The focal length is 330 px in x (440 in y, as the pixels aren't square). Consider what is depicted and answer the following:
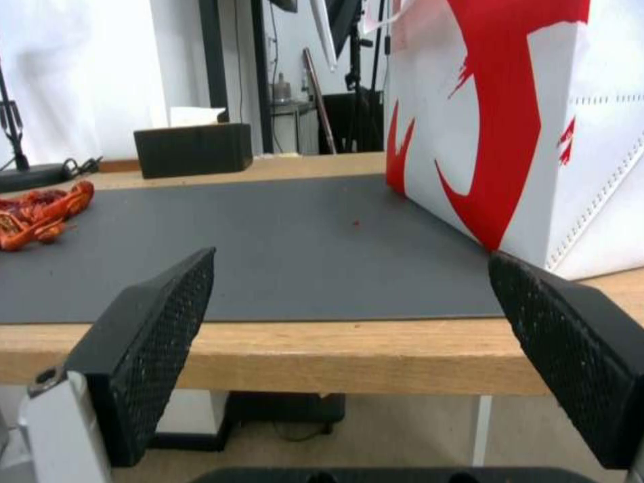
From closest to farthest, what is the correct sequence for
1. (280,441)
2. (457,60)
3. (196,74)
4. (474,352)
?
(474,352) → (457,60) → (196,74) → (280,441)

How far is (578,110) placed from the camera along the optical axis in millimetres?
201

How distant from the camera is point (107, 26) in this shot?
2.636ft

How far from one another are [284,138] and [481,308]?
171.9 centimetres

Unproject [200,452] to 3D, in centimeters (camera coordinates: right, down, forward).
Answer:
(-42.1, 55.4, 113.4)

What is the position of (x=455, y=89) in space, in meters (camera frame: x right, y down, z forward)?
(0.117, -0.100, 0.285)

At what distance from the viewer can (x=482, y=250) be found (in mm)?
290

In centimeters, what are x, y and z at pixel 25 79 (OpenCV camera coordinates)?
(-77.3, -31.8, 85.5)

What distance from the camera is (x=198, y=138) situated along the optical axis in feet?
2.282

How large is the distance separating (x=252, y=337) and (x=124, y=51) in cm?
84.8

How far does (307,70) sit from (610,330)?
2.724m

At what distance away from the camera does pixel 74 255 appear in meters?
0.357

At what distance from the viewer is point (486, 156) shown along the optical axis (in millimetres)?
262

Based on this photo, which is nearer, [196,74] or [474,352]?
[474,352]

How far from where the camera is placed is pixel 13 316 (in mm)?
259

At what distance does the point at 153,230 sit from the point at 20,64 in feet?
2.585

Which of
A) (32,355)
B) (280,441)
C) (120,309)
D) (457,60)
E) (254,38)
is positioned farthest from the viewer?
(254,38)

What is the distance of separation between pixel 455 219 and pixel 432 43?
0.128 meters

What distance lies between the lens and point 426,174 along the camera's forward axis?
355 mm

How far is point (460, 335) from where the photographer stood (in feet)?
0.646

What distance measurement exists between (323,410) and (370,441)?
18.1cm

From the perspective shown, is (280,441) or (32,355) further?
(280,441)

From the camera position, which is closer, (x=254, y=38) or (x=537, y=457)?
(x=537, y=457)
